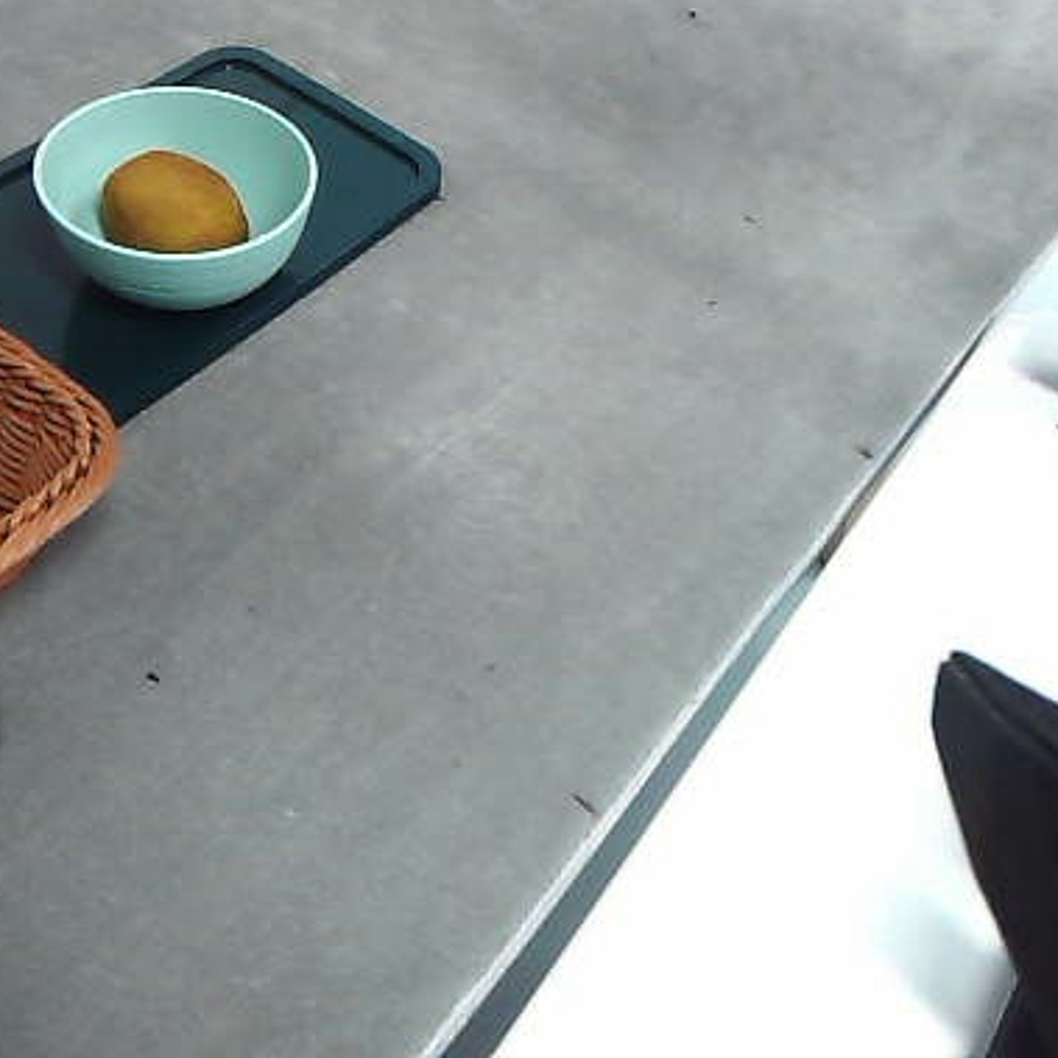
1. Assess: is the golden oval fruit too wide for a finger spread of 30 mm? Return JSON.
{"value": true}
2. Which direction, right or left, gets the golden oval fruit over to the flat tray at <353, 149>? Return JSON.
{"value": "right"}
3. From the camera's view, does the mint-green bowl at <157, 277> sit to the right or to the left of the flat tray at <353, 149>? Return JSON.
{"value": "left"}
